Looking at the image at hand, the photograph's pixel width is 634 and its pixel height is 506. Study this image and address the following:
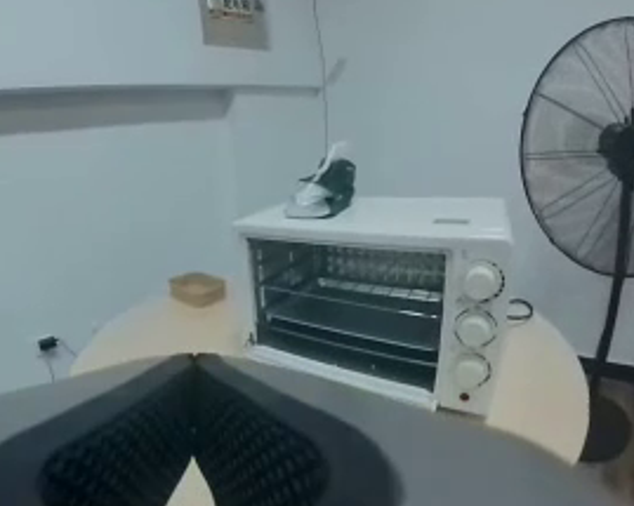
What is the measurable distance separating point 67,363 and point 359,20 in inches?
93.93

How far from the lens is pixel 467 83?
163.8cm

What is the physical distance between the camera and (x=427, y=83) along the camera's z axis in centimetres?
175.7

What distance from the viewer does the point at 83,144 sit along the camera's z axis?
1.245 m

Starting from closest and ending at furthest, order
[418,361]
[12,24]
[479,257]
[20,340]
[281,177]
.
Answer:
[479,257], [418,361], [12,24], [20,340], [281,177]

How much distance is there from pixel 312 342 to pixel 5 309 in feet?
4.265

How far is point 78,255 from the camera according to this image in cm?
131.2

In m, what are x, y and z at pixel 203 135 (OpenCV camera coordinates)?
(-0.562, -0.603, 1.696)

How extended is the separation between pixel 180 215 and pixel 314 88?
3.726 feet

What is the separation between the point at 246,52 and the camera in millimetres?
1637

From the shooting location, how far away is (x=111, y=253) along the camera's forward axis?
1.426 m

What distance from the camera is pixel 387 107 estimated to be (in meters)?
1.923

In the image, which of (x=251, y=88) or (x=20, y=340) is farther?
(x=251, y=88)

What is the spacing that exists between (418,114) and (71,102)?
1703mm

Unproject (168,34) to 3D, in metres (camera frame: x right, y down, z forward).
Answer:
(-0.617, -0.980, 1.300)

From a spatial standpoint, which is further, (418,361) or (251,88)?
(251,88)

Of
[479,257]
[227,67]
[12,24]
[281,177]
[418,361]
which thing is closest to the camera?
[479,257]

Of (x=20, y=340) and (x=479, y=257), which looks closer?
(x=479, y=257)

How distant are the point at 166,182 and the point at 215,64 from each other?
0.635m

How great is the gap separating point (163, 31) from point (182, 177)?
0.716m

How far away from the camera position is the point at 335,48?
2002 millimetres

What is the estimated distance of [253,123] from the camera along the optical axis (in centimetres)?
182.5

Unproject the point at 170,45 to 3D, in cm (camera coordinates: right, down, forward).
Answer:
(-61.0, -92.7, 132.1)
